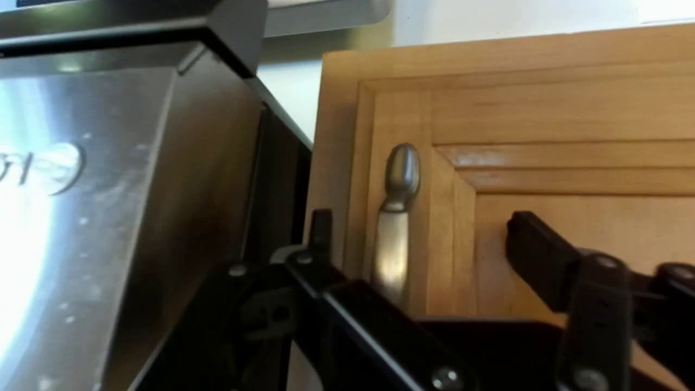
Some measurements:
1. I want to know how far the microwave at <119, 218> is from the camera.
11.6 cm.
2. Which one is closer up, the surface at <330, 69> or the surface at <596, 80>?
The surface at <596, 80>.
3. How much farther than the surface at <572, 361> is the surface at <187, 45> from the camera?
6.7 cm.
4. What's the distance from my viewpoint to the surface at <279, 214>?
19.6 cm.
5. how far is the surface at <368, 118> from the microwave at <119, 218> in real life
12.2 cm.
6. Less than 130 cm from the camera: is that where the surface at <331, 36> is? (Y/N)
Y.
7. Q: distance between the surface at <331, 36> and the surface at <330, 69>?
41.5 cm.
